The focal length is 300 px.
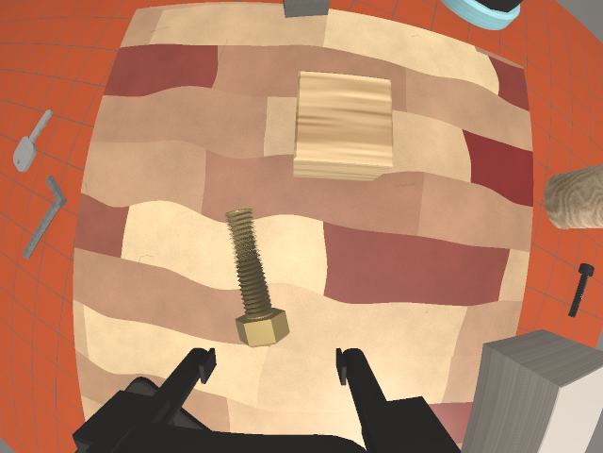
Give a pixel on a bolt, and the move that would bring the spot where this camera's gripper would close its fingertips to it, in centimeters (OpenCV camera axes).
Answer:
[253,287], offset (-1.1, -3.8, 0.6)

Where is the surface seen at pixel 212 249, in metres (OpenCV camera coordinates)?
(-0.053, 0.014, 0.173)

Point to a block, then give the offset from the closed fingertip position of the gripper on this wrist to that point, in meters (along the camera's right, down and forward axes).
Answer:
(343, 126), offset (0.033, -0.115, -0.019)

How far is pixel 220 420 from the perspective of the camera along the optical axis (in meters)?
0.170

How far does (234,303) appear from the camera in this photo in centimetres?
17.2

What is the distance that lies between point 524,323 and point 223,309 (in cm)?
21.8

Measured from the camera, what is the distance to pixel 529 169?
17.9 centimetres

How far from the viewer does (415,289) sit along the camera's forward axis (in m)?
0.175

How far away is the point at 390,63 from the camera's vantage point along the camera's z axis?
178 mm

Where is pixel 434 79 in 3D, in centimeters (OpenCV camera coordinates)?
(9.3, -10.2, 17.9)

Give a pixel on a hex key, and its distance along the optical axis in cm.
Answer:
(46,217), 16.4 cm

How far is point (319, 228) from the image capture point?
17.4 cm

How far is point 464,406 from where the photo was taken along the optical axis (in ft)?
0.571

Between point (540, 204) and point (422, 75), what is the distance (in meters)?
0.132

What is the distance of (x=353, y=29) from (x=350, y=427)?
0.275m

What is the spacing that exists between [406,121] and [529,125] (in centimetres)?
11.4

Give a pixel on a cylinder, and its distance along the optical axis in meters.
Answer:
[576,198], 0.145 meters

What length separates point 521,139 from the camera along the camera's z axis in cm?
18.0
